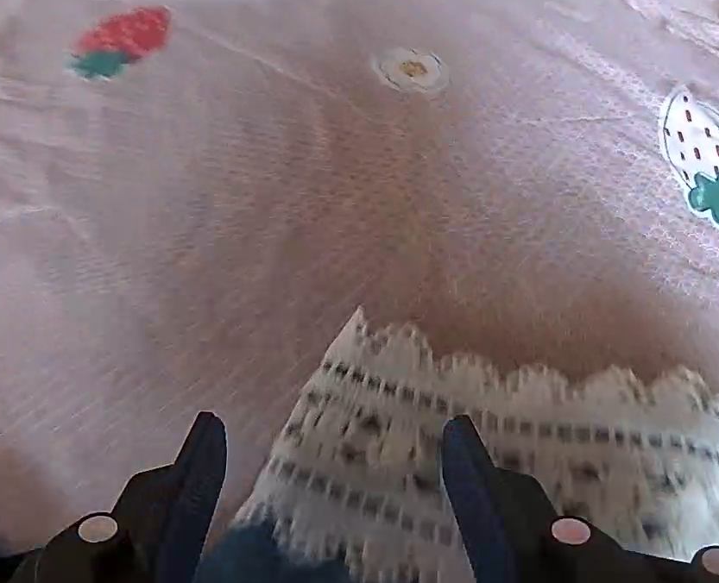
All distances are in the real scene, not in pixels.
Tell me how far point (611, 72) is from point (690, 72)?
0.06 metres

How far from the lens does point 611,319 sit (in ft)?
0.51

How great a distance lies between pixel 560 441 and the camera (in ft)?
0.44

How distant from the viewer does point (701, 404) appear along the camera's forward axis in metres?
0.14

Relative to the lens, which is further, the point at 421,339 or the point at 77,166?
the point at 77,166

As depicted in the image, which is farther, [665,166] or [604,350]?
[665,166]

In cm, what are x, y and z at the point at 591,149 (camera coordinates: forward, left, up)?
(19.4, -9.4, 5.7)

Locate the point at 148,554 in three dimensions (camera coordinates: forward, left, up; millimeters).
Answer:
(69, 32, -40)

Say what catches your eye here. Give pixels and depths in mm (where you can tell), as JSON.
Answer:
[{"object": "bed", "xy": [339, 178], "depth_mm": 179}, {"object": "white lace hem", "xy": [512, 420]}]

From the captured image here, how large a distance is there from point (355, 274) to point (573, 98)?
0.438 ft

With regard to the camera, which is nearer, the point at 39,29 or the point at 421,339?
the point at 421,339

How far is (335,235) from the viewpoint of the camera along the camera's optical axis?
16.7 cm

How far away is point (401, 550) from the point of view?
4.62 inches

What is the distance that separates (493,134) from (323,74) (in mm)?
74

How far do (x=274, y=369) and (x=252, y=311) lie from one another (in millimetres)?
20

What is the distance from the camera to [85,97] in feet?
0.65

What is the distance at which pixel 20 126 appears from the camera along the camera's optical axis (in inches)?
7.44

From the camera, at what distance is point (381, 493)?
0.13 meters
